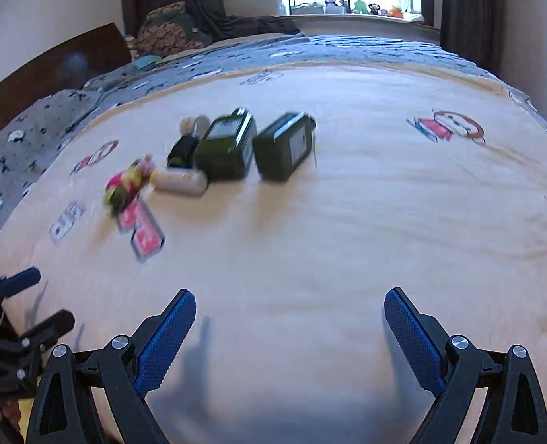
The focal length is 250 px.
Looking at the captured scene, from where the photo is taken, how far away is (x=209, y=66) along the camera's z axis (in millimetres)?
637

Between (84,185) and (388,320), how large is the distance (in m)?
0.415

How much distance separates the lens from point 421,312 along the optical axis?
11.1 cm

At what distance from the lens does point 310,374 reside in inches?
4.05

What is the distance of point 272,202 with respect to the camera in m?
0.190

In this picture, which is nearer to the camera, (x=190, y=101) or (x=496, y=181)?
(x=496, y=181)

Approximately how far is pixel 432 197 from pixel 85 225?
1.138ft

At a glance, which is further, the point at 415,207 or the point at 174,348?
the point at 415,207

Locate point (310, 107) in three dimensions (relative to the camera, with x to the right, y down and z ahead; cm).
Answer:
(4.8, -15.4, 30.1)

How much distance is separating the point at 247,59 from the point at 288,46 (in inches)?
6.99

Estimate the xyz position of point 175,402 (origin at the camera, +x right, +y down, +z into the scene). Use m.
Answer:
(-0.056, 0.099, 0.100)

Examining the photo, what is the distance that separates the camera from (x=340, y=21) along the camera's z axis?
112.0 centimetres

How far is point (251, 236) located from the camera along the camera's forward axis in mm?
170

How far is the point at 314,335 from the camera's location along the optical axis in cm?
11.7

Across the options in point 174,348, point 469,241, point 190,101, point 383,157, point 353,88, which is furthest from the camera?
point 190,101

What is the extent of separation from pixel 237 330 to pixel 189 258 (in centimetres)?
6.6

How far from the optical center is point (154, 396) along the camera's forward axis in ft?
0.337

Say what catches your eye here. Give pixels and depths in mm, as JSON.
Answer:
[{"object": "pale yellow-capped tube", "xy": [179, 181], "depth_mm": 210}, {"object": "dark green box", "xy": [284, 147], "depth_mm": 187}, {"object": "large dark green bottle", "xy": [226, 147], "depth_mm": 202}, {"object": "small black bottle", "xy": [182, 148], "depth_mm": 233}]
